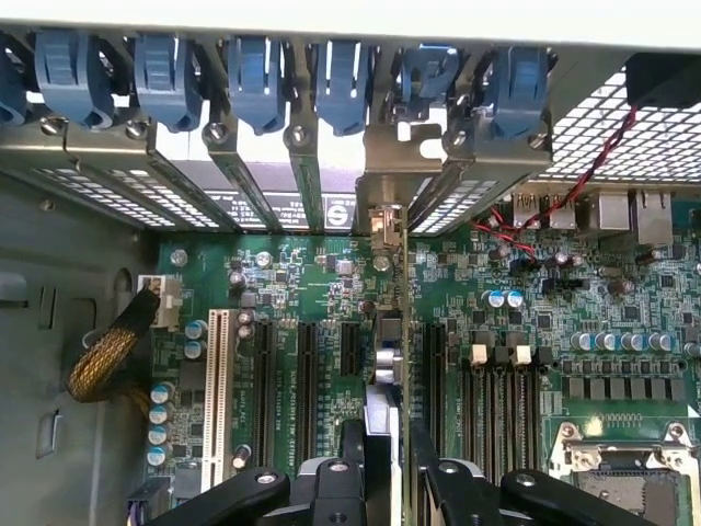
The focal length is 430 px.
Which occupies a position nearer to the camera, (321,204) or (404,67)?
(404,67)

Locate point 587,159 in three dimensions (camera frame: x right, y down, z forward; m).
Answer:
(0.090, -0.041, 0.162)

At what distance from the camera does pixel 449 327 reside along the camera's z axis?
0.215m

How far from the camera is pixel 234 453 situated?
7.96 inches

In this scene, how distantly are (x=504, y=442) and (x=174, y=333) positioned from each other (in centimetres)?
16.9

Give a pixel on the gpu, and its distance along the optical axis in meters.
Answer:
[389, 363], 0.139 meters

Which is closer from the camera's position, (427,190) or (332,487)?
(332,487)

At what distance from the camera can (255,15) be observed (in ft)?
0.219

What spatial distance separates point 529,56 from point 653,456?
213 mm

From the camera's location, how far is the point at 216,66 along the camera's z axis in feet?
0.325

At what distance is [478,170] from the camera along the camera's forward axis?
116 mm

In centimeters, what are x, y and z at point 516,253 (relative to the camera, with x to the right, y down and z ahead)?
(8.5, -0.7, 22.0)

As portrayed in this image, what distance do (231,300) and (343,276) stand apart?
57 millimetres

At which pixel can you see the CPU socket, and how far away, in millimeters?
(624, 466), 209 millimeters

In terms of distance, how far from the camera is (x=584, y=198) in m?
0.206

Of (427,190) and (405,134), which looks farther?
(427,190)

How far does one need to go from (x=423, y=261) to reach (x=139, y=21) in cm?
17.2

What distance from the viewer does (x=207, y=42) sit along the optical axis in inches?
3.66

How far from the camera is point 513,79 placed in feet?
0.314
